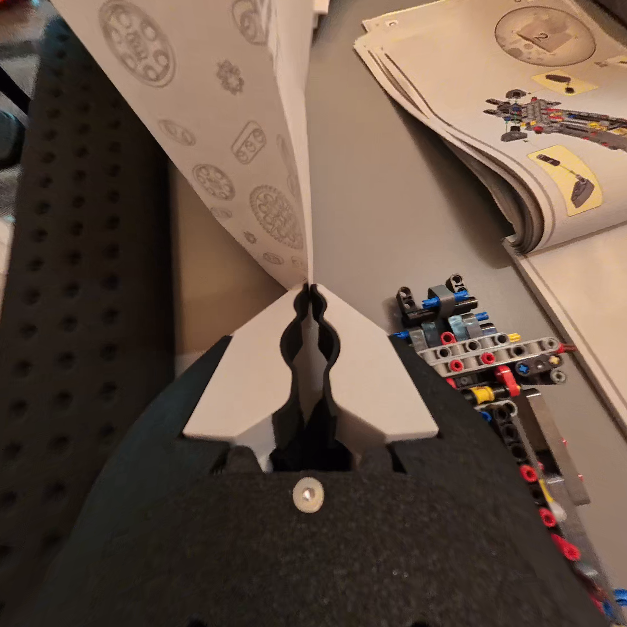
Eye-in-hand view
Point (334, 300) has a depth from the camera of 11.6 centimeters.
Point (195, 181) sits 11.0 centimeters from the camera.
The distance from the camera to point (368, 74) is 23.1 centimeters.
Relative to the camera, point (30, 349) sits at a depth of 14.8 centimeters.
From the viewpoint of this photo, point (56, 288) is 15.9 centimeters away.
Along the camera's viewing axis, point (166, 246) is 18.0 centimeters out.
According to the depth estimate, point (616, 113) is 17.4 centimeters from the camera.
